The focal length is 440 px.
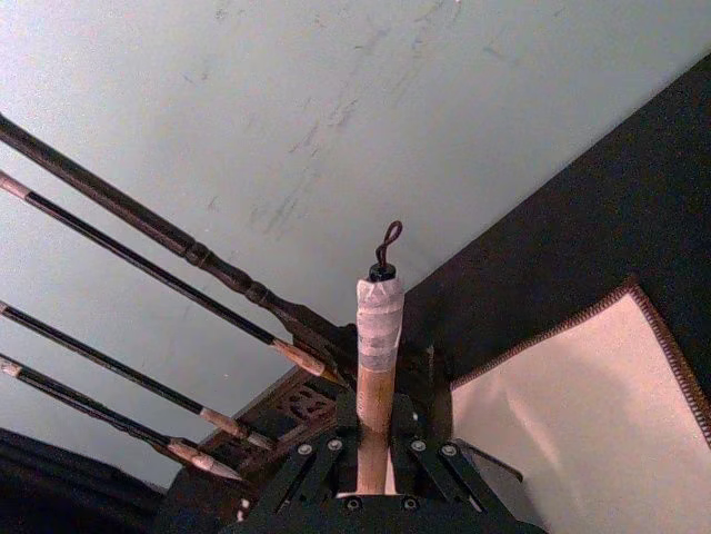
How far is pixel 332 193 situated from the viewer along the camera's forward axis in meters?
0.414

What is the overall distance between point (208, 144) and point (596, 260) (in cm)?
33.0

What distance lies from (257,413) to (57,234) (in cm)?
34.6

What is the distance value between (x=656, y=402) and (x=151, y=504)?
3.471ft

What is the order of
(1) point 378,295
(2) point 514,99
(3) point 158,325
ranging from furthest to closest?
(3) point 158,325 > (2) point 514,99 > (1) point 378,295

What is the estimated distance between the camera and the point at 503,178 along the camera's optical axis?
1.241ft

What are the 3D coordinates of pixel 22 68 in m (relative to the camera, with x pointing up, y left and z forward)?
(0.173, 0.287, 0.377)

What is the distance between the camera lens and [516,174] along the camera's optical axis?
0.374m

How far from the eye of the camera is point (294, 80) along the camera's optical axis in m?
0.350

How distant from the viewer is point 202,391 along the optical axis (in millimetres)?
685

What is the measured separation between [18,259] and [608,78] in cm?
65.7

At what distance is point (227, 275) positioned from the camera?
9.92 inches

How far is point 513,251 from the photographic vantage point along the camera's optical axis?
353 mm

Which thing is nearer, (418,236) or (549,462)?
(549,462)

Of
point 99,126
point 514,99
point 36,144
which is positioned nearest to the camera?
point 36,144

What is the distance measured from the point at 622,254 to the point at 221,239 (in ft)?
1.218

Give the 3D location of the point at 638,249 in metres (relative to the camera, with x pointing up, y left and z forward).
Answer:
(0.010, -0.166, 0.252)

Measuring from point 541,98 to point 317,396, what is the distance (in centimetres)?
28.1

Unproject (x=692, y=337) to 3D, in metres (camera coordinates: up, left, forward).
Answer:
(-0.032, -0.157, 0.201)

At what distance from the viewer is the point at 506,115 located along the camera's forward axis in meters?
0.344

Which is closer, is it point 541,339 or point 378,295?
point 378,295

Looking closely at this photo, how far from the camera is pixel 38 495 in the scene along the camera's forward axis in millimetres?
868

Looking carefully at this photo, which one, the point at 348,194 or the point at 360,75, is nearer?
the point at 360,75
